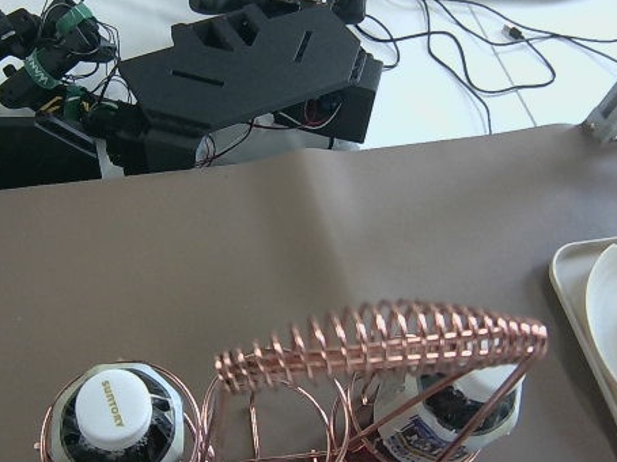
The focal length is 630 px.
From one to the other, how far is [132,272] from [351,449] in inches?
9.07

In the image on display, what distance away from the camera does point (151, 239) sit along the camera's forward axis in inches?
21.06

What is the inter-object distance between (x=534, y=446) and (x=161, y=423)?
33.5 centimetres

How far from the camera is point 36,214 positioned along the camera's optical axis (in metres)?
0.530

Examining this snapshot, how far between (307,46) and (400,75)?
225 millimetres

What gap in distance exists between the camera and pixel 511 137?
0.669m

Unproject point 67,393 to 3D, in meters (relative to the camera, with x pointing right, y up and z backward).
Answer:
(-0.111, -0.075, -0.282)

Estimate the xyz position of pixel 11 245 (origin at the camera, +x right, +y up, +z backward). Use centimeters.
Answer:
(-24.6, -1.2, -51.1)

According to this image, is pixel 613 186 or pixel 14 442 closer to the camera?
pixel 14 442

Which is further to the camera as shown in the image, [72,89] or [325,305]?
[72,89]

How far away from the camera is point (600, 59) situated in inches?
36.77

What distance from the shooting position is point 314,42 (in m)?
0.671

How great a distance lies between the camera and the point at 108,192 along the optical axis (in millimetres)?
554

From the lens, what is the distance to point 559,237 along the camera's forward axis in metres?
0.608

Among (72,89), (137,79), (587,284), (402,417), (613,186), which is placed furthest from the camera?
(72,89)

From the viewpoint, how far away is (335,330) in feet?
0.561

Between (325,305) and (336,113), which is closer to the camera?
(325,305)

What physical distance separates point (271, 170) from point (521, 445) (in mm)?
316

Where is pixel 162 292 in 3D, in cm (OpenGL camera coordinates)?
(-12.0, -5.1, -51.1)

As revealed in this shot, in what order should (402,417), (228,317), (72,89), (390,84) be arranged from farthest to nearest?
(390,84) → (72,89) → (228,317) → (402,417)

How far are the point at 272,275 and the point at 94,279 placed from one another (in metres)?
0.147

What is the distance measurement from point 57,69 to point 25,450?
38.9cm

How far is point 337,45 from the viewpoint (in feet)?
2.202
